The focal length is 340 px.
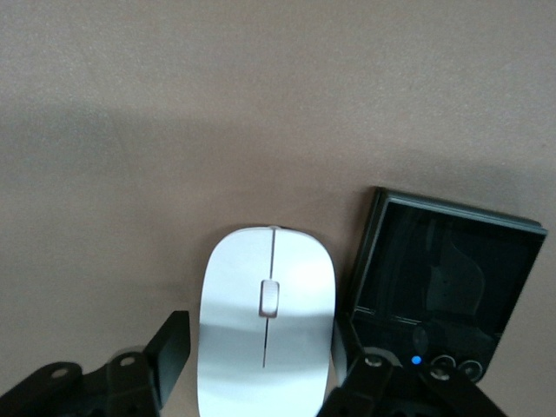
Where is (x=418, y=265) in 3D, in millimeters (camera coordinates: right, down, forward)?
(60, 23, 147)

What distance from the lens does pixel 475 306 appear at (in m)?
0.15

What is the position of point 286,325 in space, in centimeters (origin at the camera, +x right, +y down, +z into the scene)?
(0.2, 4.5, 13.4)

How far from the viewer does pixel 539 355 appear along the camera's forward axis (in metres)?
0.17

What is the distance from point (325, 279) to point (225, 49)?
9.9 cm

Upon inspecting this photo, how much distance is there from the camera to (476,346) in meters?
0.16

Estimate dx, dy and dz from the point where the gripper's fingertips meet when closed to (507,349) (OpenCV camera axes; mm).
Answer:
(125, 7, 4)

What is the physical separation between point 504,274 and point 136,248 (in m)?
0.17

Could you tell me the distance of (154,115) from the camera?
13.7cm

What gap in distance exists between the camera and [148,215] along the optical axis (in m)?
0.15

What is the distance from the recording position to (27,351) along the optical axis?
16.0cm

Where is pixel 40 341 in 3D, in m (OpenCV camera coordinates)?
(-0.115, 0.062, 0.159)

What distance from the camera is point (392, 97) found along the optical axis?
0.456 feet

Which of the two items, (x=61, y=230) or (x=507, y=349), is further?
(x=507, y=349)

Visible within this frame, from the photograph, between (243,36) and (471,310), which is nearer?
(243,36)

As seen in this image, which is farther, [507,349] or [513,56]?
[507,349]

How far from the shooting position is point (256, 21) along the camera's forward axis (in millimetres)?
130

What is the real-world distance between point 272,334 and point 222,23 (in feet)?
0.41

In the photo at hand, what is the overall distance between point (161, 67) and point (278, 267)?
0.302 ft

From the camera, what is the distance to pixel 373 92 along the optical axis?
13.8cm

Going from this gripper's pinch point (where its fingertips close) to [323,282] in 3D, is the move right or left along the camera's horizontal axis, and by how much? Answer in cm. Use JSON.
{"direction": "right", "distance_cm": 2.7}

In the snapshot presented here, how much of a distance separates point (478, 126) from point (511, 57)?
0.03m

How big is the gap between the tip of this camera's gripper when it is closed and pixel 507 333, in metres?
0.12

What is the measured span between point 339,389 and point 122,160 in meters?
0.12
